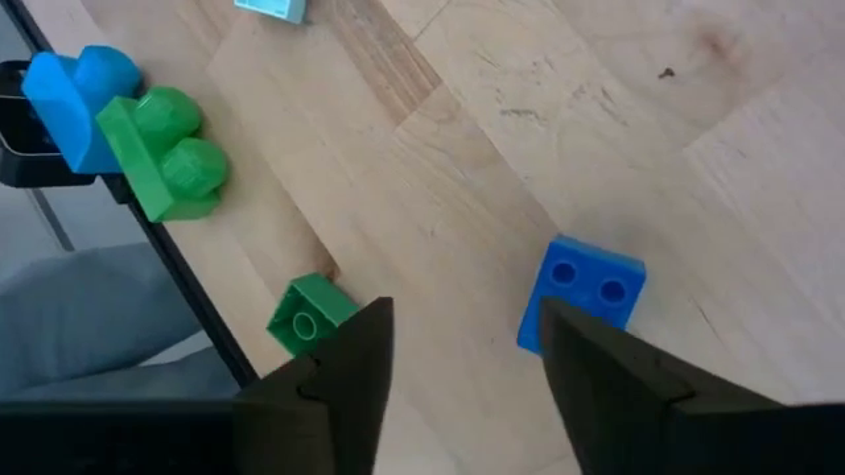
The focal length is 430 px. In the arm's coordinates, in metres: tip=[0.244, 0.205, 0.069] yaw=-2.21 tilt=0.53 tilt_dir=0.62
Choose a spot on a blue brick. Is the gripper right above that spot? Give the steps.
Blue brick: pixel (588, 276)
Where the gripper would land: (533, 258)
Offset right in the picture ≈ 0.023 m
Offset up in the picture ≈ 0.001 m
Picture right, in the arm's axes = (cos(yaw), sin(yaw)) = (cos(-2.21), sin(-2.21)) = (-0.597, -0.803)
Picture up, in the arm's axes = (-sin(yaw), cos(yaw)) = (0.803, -0.597)
Move = offset right × picture right + offset up × picture up = 0.023 × (-0.597, -0.803) + 0.001 × (0.803, -0.597) = (-0.013, -0.019) m
Goal = tip + move = (0.244, 0.205) + (-0.013, -0.019) = (0.231, 0.186) m
Length of the move = √((-0.013)² + (-0.019)²) = 0.023 m
Lined up (within 0.02 m)? 0.023 ≥ 0.02, so no
